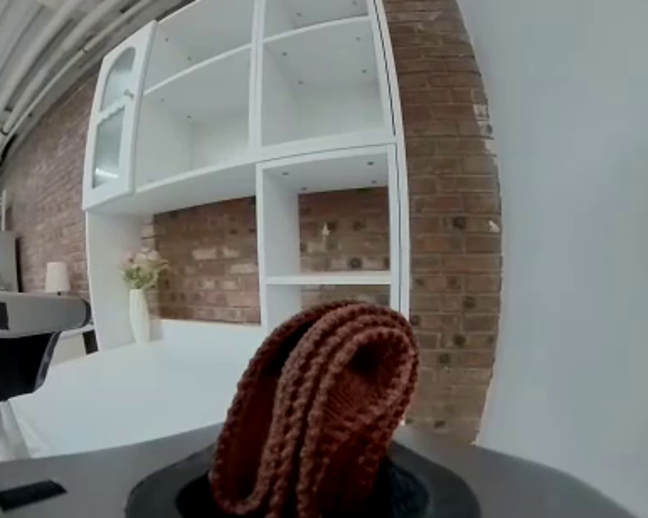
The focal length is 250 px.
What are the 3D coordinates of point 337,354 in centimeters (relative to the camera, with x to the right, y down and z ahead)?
(0.3, 2.3, 5.9)

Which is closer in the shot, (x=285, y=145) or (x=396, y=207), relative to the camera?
(x=396, y=207)

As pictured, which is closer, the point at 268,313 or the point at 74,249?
the point at 268,313

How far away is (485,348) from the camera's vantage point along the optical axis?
0.70 metres

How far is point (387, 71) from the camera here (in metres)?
0.47

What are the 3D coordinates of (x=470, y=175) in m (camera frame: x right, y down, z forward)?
(0.443, -0.260, 0.716)

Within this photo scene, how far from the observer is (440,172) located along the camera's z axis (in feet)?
2.42

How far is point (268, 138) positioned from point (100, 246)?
0.73m

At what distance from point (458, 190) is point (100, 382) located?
1.16 meters

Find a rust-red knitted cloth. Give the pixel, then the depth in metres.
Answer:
(315,417), 0.053 metres

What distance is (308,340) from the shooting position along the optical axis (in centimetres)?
6.2

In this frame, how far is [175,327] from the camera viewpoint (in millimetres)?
876

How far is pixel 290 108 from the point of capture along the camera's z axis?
690 mm

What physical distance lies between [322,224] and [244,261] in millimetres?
310

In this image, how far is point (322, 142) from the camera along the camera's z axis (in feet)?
1.62

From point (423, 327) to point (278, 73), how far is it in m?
0.84

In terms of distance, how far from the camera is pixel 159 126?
70.5 cm

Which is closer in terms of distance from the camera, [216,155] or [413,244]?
[413,244]
